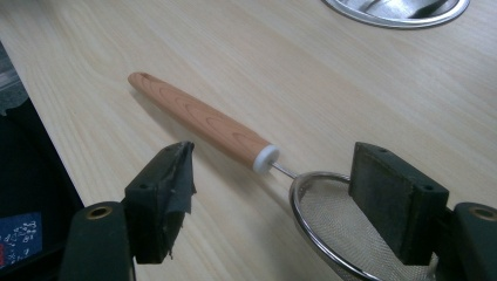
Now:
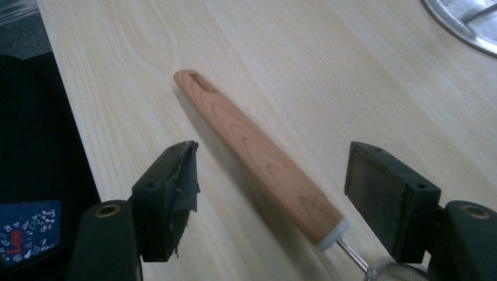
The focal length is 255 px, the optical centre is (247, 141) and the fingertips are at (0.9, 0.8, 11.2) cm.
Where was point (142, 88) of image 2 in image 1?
[103, 96]
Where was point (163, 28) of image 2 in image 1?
[117, 50]
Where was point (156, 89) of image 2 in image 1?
[115, 94]
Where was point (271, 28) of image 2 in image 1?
[206, 36]
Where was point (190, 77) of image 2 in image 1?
[141, 76]
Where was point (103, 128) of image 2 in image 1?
[72, 131]
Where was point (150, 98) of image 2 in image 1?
[111, 102]
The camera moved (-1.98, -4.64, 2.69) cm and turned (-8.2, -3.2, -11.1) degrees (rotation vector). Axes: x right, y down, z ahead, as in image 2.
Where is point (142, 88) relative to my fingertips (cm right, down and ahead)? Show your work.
In image 1: (103, 96)
Lens distortion: small
With the camera's turn undone = (103, 96) rotated by (8.2, 3.2, 11.1) degrees = (130, 33)
Parallax in y = 33 - 88 = -55 px
Pixels from centre = 33 - 141 = -108 px
Depth = (focal length × move down - pixels from centre × move ahead) / parallax = (255 × (-4.64) - (-108) × 2.69) / (-55) = (-1183.2 - (-290.52)) / (-55) = -892.68 / (-55) = 16.2 cm
Right of the camera = (x - centre x) × depth / focal length = (142 - 247) × 16.2 / 255 = -6.7 cm
Down from the camera = (y - centre y) × depth / focal length = (88 - 141) × 16.2 / 255 = -3.4 cm
From the fingertips = (right, down, depth) - fingertips = (-6.7, -3.4, 16.2) - (0.9, 0.8, 11.2) = (-7.6, -4.2, 5.0) cm
Between the fingers? no
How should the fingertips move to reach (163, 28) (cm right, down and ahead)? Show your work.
In image 1: (117, 50)
Lens distortion: small
With the camera's turn undone = (117, 50) rotated by (8.2, 3.2, 11.1) degrees = (150, -14)
Parallax in y = -14 - 28 = -42 px
Pixels from centre = -14 - 141 = -155 px
Depth = (focal length × move down - pixels from centre × move ahead) / parallax = (255 × (-4.64) - (-155) × 2.69) / (-42) = (-1183.2 - (-416.95)) / (-42) = -766.25 / (-42) = 18.2 cm
Right of the camera = (x - centre x) × depth / focal length = (163 - 247) × 18.2 / 255 = -6.0 cm
Down from the camera = (y - centre y) × depth / focal length = (28 - 141) × 18.2 / 255 = -8.1 cm
From the fingertips = (right, down, depth) - fingertips = (-6.0, -8.1, 18.2) - (0.9, 0.8, 11.2) = (-6.9, -8.9, 7.0) cm
Between the fingers? no
